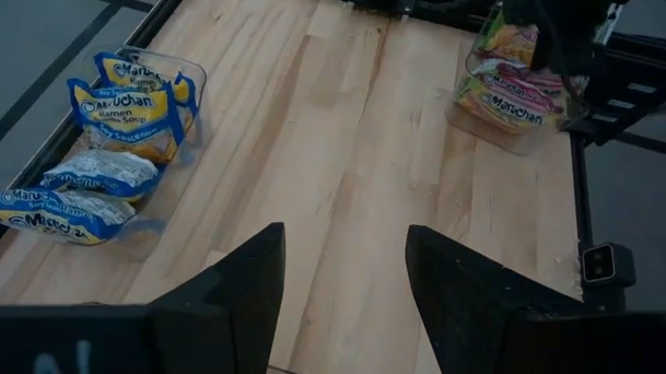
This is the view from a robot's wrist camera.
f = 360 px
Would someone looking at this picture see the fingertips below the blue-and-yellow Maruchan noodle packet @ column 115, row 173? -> yes
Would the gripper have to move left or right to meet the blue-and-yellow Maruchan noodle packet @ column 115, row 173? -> left
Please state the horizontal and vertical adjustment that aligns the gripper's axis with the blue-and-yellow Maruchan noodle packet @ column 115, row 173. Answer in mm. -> 247 to the left, then 76 down
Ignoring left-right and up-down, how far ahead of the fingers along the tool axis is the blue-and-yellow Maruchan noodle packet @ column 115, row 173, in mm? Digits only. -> 290
